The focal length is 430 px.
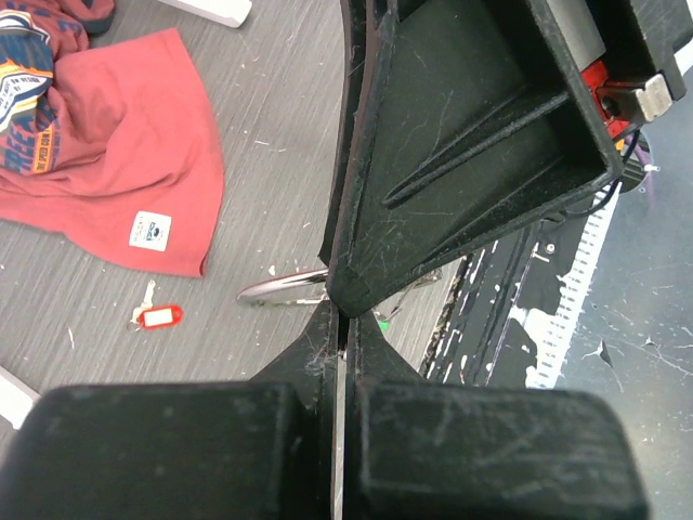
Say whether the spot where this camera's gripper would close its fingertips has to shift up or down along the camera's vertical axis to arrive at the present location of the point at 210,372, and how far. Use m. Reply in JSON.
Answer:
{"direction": "down", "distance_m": 0.103}

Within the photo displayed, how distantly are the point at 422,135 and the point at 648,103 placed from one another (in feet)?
0.163

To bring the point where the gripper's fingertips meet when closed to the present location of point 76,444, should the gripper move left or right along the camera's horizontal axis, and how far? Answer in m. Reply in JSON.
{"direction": "left", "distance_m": 0.018}

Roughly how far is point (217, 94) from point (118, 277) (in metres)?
0.245

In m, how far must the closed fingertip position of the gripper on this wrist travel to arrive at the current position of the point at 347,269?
0.033

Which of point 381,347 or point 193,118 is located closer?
point 381,347

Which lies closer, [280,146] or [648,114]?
[648,114]

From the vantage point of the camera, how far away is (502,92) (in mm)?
102

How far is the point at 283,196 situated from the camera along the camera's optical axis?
0.489 metres

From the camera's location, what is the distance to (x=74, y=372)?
468 mm

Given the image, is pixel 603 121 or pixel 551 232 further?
pixel 551 232

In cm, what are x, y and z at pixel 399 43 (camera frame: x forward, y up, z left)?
(9.6, 5.0, -1.2)

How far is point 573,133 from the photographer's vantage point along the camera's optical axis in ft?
0.331

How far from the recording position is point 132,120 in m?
0.463

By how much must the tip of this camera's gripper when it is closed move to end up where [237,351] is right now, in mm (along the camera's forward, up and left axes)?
(315, -81, 117)

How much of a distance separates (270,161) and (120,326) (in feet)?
0.826

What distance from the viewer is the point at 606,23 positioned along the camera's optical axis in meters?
0.091

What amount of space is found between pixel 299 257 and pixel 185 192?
0.149m

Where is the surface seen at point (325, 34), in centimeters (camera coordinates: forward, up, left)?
(51.8, 27.9, 2.6)

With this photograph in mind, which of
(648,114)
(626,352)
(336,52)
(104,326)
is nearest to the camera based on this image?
(648,114)

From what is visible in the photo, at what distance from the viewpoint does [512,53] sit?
9.8 centimetres

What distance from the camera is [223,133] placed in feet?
1.651

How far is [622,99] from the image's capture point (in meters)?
0.096

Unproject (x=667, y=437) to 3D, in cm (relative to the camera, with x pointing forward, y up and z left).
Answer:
(43.1, -18.0, -32.9)

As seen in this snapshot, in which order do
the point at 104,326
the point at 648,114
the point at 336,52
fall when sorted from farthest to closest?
the point at 336,52 → the point at 104,326 → the point at 648,114

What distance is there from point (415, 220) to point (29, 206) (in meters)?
0.535

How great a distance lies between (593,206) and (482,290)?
157 mm
